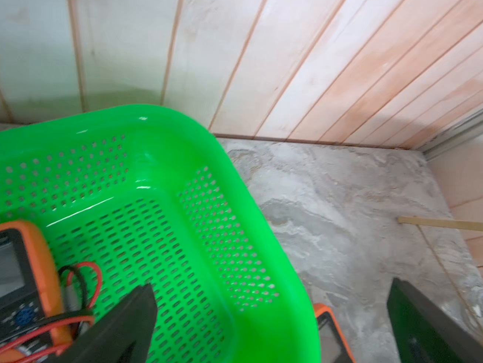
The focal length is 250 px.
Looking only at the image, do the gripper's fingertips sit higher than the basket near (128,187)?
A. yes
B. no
B
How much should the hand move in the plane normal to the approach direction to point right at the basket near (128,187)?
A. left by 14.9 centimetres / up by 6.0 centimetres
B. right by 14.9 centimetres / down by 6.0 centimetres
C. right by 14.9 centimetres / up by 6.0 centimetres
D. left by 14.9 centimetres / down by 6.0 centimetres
D
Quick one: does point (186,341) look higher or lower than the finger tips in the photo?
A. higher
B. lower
B
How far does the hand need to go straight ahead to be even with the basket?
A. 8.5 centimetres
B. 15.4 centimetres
B
